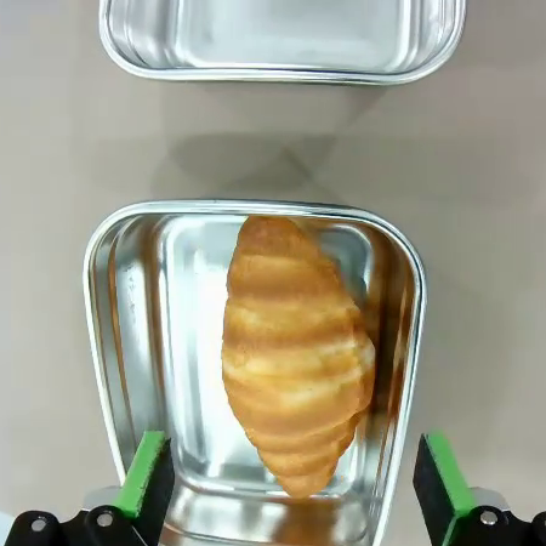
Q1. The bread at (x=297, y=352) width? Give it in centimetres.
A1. Close to 6.5 cm.

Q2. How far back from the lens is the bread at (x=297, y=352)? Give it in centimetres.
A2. About 17.4 cm from the camera.

